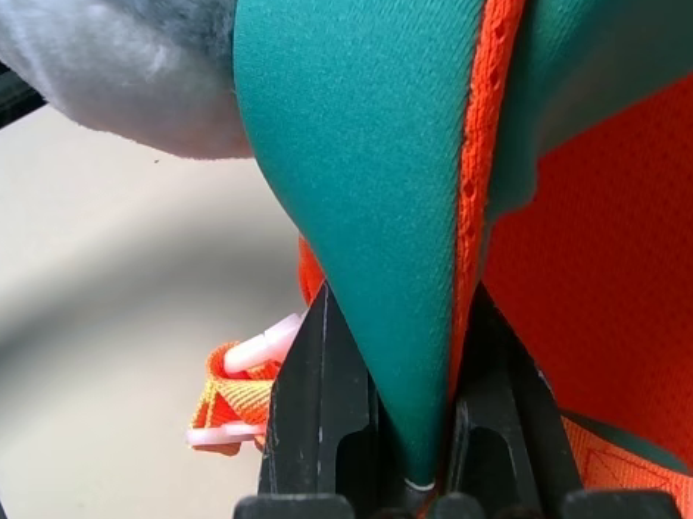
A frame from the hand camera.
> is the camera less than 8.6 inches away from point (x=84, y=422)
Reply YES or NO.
NO
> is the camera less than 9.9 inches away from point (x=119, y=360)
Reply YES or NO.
NO
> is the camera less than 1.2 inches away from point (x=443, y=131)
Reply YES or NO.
NO
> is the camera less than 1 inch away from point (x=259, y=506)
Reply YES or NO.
NO
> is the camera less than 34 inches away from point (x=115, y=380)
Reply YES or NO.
YES
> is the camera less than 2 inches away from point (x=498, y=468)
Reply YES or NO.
NO
